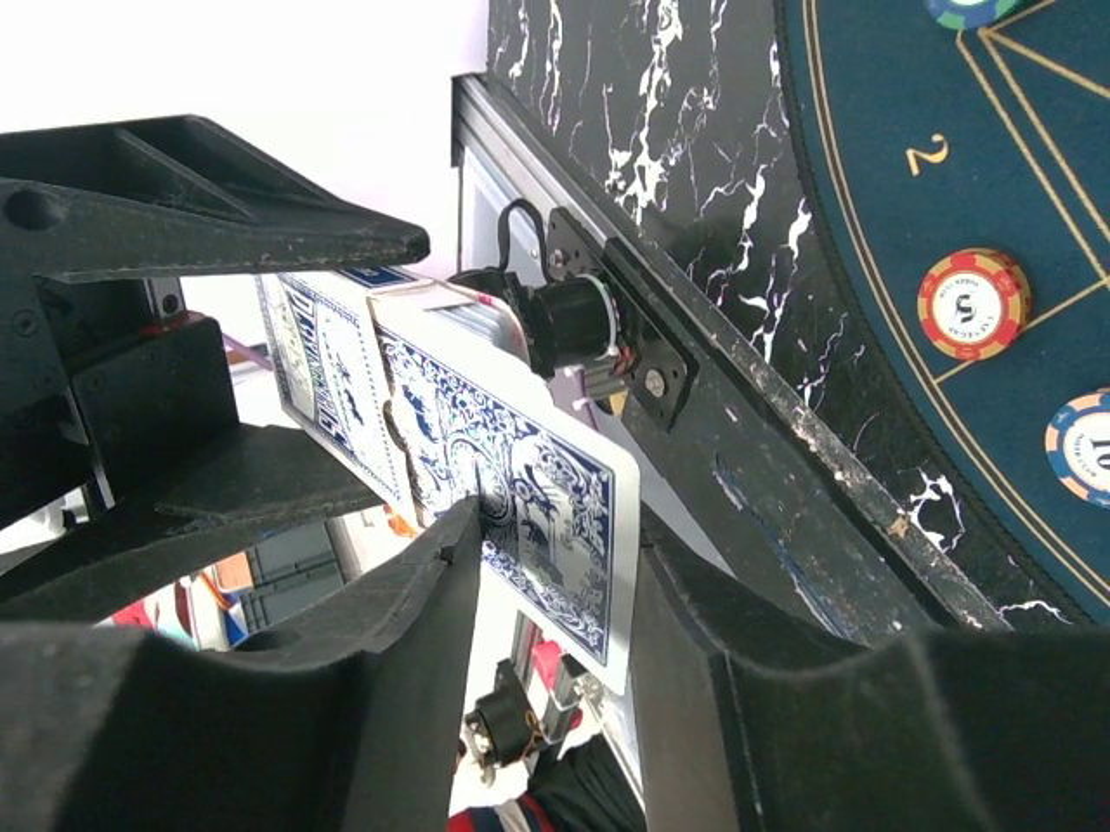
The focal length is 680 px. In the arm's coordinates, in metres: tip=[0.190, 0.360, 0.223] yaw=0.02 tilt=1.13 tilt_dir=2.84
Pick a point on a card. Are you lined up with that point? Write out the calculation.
Card: pixel (483, 432)
Where the gripper would land if lowered straight down: (1091, 338)
Gap right in the image ≈ 0.000 m
Gap up in the image ≈ 0.025 m (measured in the arm's xy plane; from this camera angle, the point appears below the landing spot)
Image right, in the arm's axes = (cos(yaw), sin(yaw)) = (cos(0.02), sin(0.02)) = (1.000, 0.020)
Image up, in the arm's axes = (-sin(yaw), cos(yaw)) = (-0.020, 1.000)
Move = gap right · image right + gap up · image up = 0.000 · (1.000, 0.020) + 0.025 · (-0.020, 1.000) = (-0.001, 0.025) m
New position = tip + move = (0.190, 0.360) + (-0.001, 0.025) = (0.189, 0.385) m
Length of the move = √((-0.001)² + 0.025²) = 0.025 m
Lined up (within 0.02 m)? 0.025 ≥ 0.02, so no
